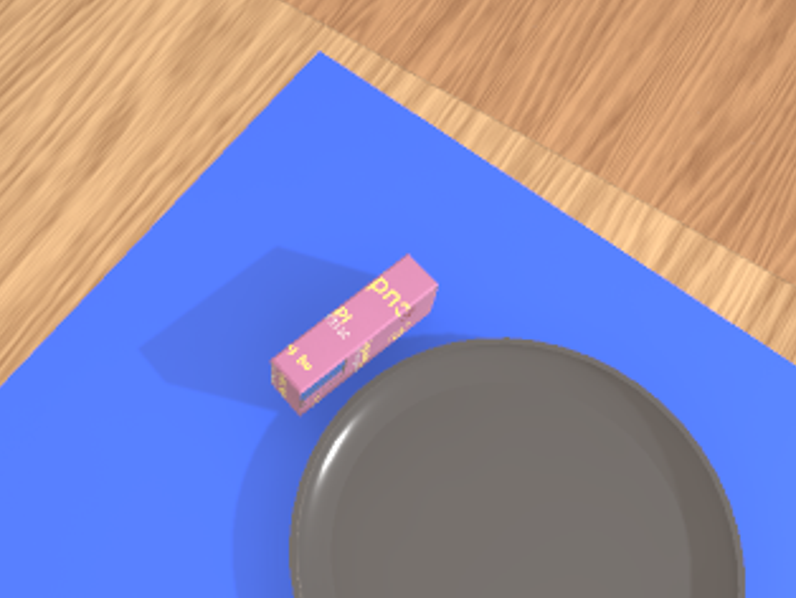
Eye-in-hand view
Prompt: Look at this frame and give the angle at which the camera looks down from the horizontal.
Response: 67°

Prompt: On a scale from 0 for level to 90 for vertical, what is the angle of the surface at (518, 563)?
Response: 0°

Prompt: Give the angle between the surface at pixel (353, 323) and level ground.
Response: 0°

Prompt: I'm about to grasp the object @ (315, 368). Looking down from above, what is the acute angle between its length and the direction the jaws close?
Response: 40°

